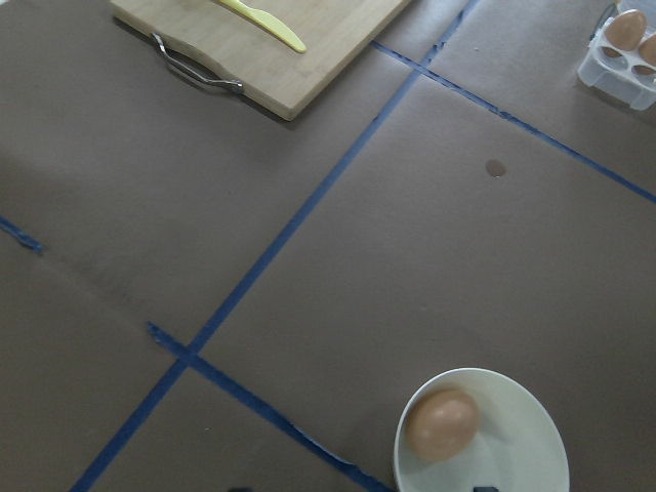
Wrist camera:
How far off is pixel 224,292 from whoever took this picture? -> 38.3cm
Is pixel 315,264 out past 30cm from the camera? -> yes
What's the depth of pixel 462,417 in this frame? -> 34.1cm
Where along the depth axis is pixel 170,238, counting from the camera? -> 39.7cm
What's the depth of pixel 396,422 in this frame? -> 35.8cm
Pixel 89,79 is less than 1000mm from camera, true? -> yes
